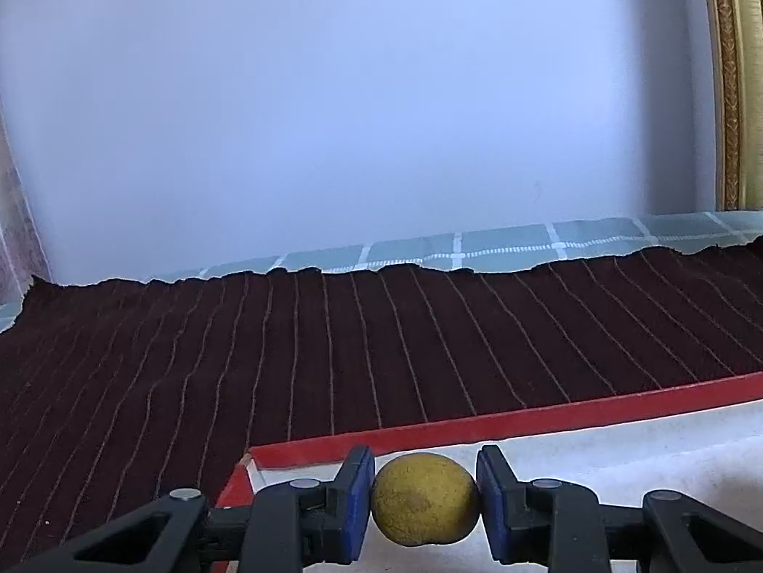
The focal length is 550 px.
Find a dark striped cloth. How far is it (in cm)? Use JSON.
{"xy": [213, 368], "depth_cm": 35.0}
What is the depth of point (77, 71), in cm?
73.1
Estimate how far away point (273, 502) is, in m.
0.10
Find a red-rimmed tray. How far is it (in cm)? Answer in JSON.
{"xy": [649, 406], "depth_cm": 21.0}
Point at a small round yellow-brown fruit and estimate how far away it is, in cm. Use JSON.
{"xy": [425, 500], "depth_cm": 12.7}
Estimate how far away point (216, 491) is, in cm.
24.2
